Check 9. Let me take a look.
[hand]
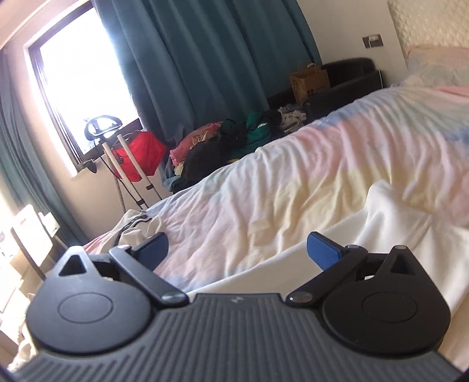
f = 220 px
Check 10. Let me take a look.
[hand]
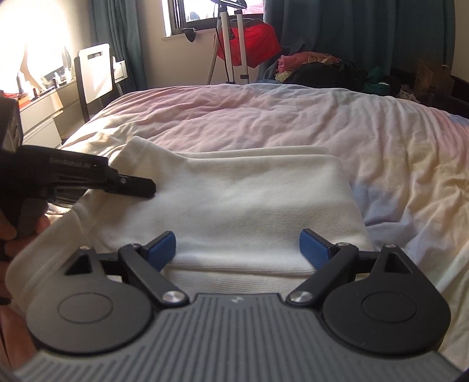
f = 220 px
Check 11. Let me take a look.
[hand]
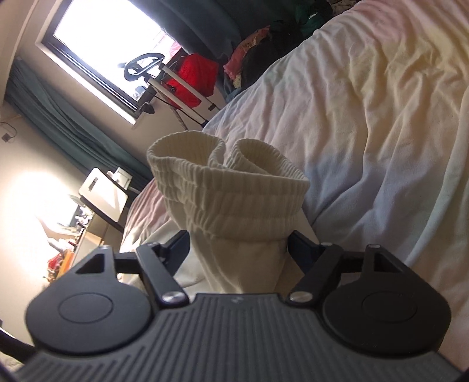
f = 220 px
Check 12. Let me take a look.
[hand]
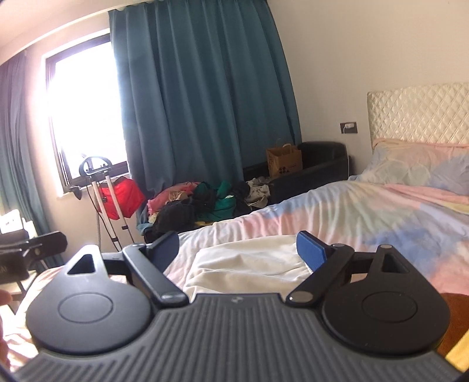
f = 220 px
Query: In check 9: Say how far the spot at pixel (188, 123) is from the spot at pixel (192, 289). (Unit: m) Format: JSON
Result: {"value_m": 1.35}
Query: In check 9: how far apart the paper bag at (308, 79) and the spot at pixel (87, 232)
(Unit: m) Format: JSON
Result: {"value_m": 2.23}
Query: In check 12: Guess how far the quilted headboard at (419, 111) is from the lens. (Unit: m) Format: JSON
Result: {"value_m": 0.78}
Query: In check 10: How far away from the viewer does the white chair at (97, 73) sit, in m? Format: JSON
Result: {"value_m": 1.05}
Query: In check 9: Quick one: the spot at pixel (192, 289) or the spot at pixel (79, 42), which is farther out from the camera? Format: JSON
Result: {"value": "spot at pixel (79, 42)"}
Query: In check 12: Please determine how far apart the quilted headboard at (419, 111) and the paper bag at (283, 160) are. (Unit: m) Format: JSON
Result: {"value_m": 1.07}
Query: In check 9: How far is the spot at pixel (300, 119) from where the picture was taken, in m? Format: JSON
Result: {"value_m": 1.28}
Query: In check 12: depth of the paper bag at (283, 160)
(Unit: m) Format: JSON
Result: {"value_m": 1.66}
